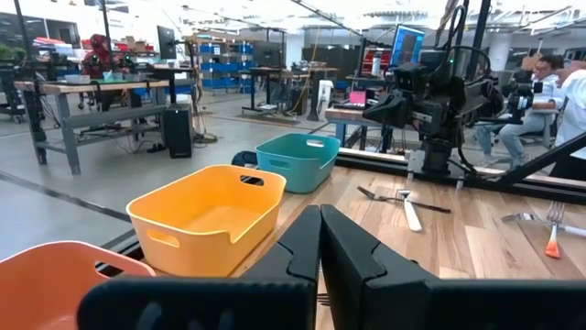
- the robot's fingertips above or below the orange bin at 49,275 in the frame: above
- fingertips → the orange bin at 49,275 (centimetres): 31
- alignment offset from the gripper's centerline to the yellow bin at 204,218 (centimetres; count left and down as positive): 16, 19
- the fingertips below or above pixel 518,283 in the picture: above
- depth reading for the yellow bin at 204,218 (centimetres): 48
